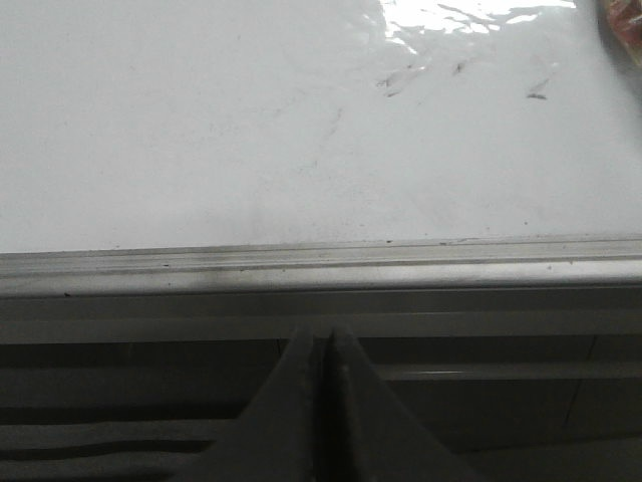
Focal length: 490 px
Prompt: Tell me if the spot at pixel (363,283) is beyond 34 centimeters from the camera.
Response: no

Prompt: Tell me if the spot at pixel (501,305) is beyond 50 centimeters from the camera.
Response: no

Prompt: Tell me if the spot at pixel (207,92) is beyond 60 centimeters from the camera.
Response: no

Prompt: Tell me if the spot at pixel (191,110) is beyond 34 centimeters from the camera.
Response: no

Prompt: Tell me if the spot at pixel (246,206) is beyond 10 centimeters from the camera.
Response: yes

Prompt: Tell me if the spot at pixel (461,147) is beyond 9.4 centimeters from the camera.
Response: yes

